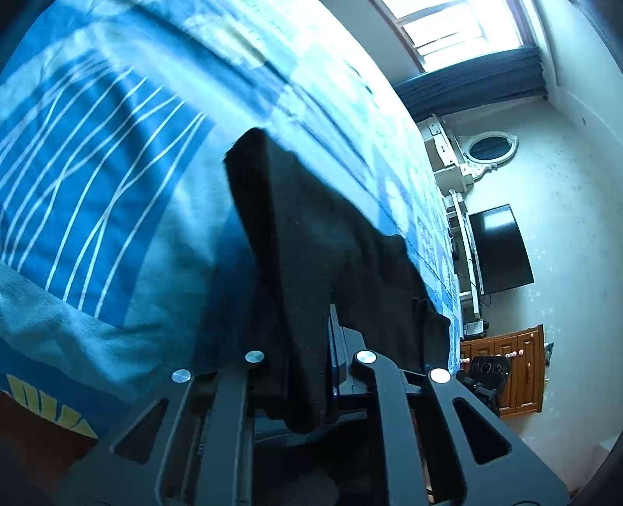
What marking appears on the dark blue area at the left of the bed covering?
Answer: Thin white lines
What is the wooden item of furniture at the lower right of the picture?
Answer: A cabinet
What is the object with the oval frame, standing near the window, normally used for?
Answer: Viewing one's reflection
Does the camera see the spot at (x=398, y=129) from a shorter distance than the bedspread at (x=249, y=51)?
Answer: No.
